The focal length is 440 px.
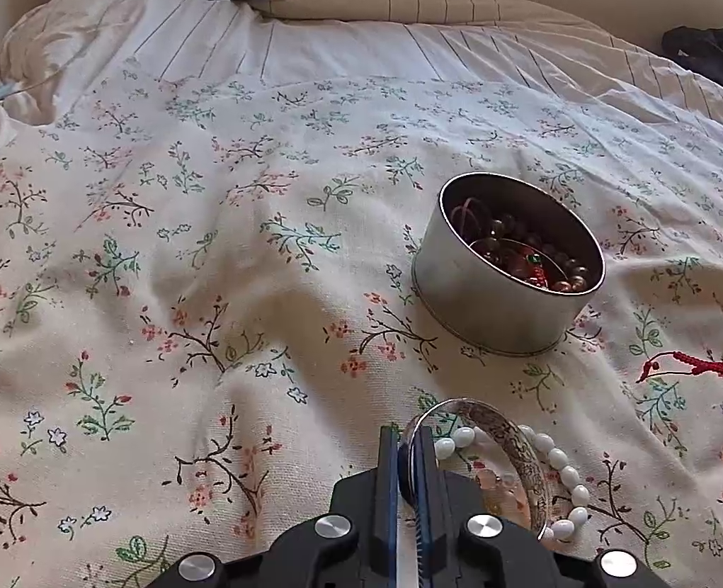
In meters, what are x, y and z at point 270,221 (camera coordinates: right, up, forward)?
(-0.052, 0.041, 0.243)

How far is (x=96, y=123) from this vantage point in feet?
1.270

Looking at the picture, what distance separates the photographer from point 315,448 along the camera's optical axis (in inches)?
6.23

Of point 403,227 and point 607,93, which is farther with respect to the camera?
point 607,93

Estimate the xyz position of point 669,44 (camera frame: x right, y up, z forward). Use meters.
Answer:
(0.798, 0.701, 0.810)

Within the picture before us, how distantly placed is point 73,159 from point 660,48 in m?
1.352

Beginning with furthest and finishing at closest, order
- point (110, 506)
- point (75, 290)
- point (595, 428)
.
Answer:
point (75, 290) > point (595, 428) > point (110, 506)

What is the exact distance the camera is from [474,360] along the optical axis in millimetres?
207

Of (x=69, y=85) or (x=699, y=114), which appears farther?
(x=699, y=114)

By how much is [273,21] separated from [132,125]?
0.455m

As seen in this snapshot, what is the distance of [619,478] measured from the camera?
0.510ft

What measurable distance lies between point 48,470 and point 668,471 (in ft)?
0.902

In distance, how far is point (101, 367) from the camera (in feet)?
0.647

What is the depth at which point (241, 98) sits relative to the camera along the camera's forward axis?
0.409 meters

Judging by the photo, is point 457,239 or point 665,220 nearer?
point 457,239

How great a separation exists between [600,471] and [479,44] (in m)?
0.701

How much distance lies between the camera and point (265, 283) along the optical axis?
0.218 meters

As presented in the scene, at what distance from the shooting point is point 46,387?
0.550 ft

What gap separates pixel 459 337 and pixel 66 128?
431 mm

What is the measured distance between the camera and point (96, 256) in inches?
8.75

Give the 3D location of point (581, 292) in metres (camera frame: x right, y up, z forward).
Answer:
(0.104, 0.002, 0.190)

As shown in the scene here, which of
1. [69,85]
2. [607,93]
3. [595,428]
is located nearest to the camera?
[595,428]

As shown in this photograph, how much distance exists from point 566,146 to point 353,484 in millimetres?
407
